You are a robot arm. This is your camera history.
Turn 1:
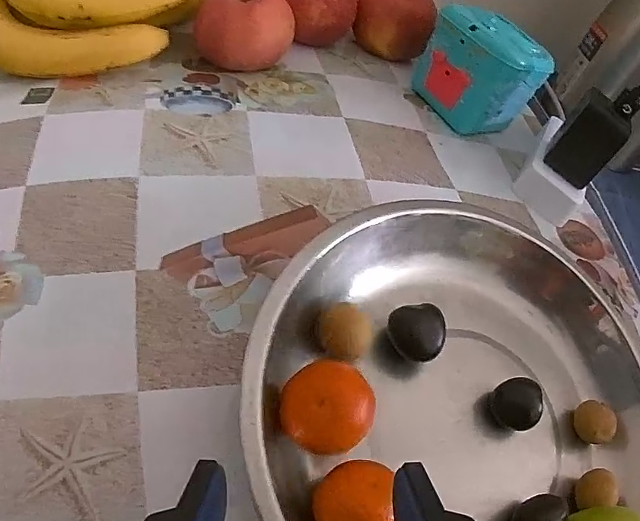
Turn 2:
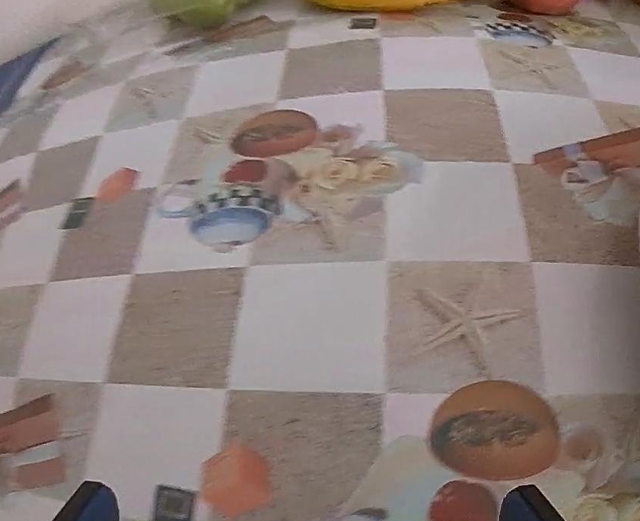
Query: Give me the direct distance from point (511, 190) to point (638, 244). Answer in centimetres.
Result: around 7.1 cm
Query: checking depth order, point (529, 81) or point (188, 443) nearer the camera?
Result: point (188, 443)
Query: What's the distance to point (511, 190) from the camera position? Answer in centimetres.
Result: around 22.3 cm
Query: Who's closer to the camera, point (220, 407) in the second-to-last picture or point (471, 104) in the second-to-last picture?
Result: point (220, 407) in the second-to-last picture
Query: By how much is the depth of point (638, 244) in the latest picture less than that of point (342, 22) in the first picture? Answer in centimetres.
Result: 17.1 cm
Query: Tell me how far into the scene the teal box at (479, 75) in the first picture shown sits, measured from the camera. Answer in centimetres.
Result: around 31.5 cm
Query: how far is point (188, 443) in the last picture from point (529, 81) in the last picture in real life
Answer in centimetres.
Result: around 28.5 cm
